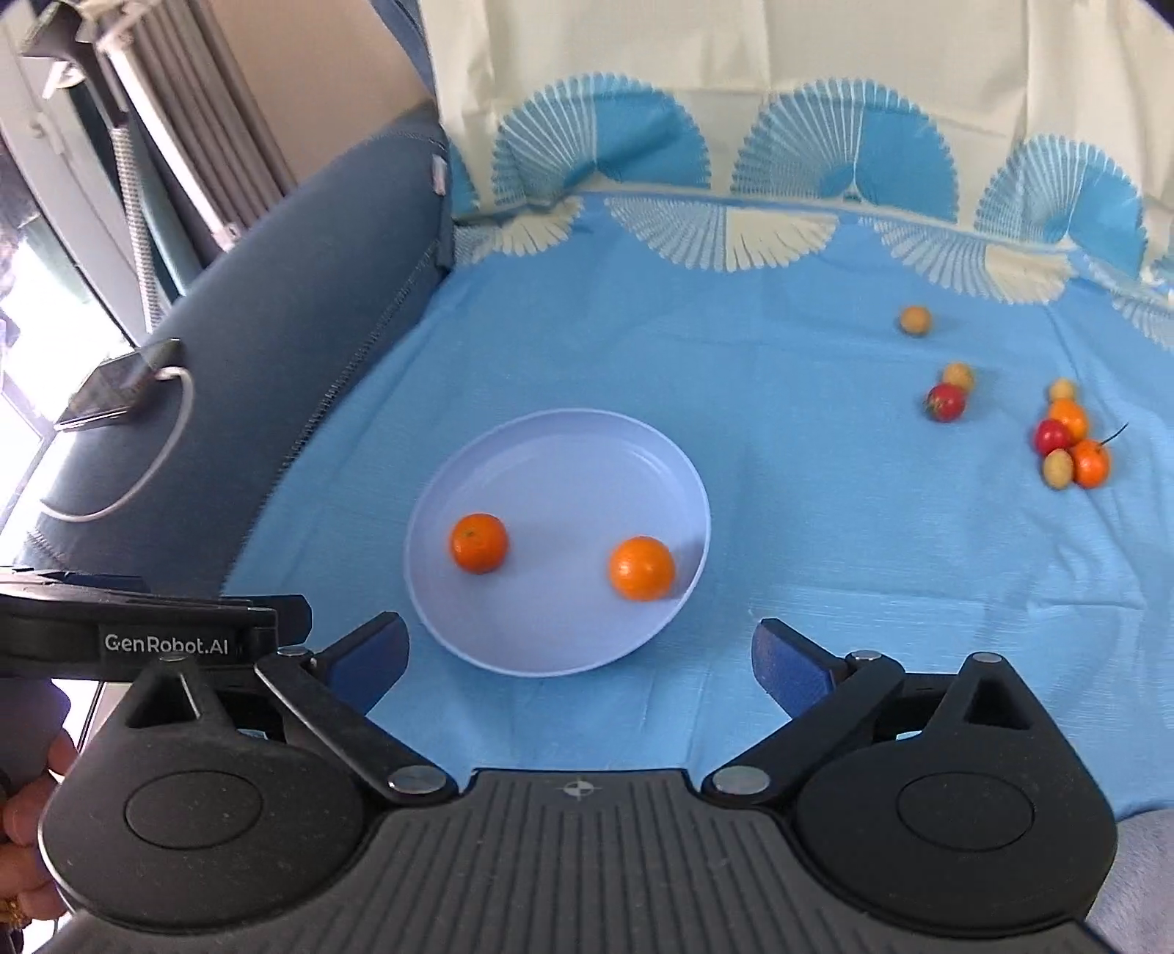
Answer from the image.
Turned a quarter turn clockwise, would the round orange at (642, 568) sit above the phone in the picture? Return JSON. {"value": "no"}
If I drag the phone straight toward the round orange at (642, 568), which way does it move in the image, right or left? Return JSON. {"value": "right"}
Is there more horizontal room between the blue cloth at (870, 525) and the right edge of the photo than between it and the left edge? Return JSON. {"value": "no"}
